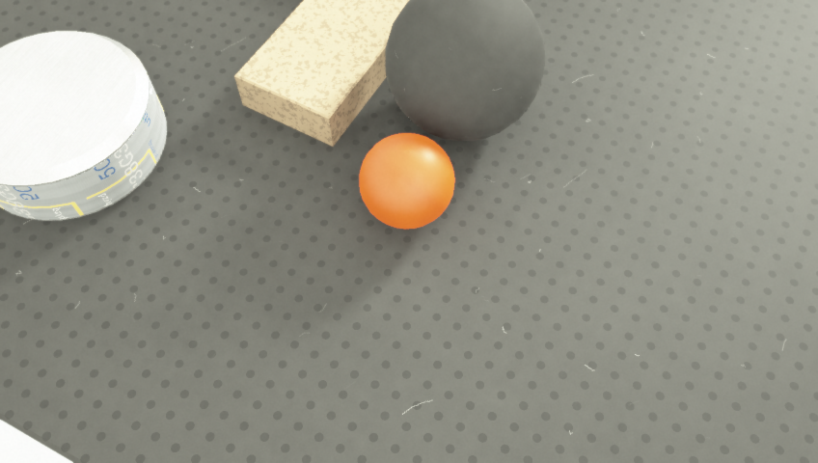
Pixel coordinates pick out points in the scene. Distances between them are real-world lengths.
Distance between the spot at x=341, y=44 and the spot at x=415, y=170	9.2 centimeters
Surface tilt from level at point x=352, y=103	90°
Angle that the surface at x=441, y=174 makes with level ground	49°
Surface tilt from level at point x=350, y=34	0°
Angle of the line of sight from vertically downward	31°
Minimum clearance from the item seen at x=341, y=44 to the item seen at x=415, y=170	2.8 centimeters
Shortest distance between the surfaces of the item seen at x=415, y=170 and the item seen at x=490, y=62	0.7 centimeters
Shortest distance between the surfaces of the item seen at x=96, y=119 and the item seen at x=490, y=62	10.2 centimeters
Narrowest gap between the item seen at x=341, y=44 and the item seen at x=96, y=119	3.6 centimeters
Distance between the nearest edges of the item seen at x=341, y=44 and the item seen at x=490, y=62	0.9 centimeters
